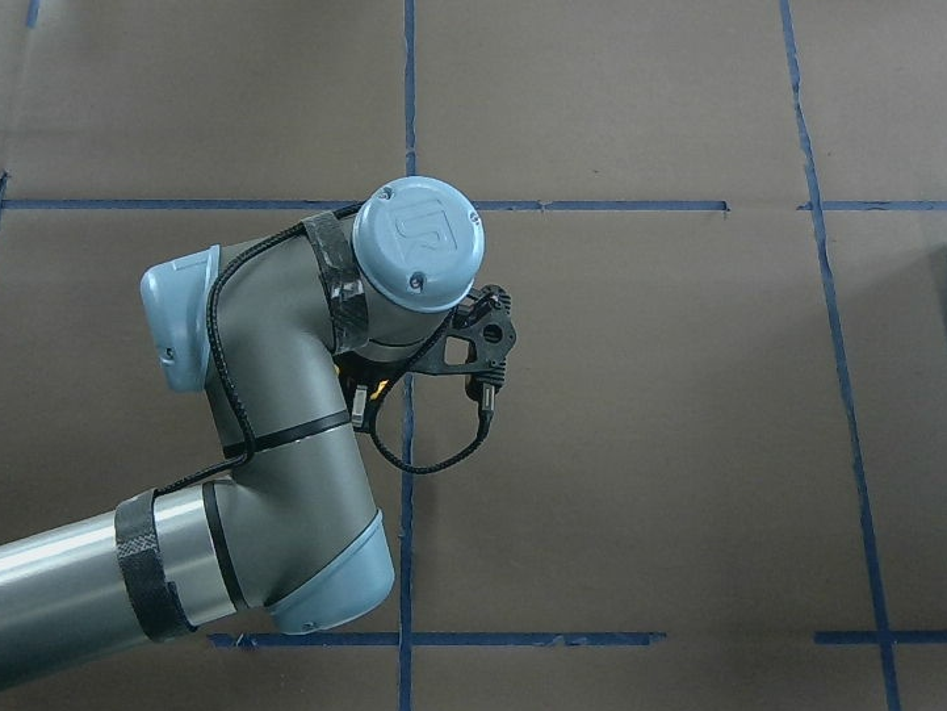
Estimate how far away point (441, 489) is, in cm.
79.8
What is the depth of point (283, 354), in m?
0.505
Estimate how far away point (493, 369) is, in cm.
67.2
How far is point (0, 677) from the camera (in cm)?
47.1
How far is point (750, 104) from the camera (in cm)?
94.3
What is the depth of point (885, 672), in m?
0.755
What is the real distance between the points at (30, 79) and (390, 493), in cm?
56.5
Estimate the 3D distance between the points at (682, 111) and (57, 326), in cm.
64.7
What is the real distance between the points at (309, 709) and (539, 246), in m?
0.459
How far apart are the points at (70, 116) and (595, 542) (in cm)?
65.8
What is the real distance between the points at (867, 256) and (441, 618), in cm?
53.0
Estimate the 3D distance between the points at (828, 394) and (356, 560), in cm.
52.3
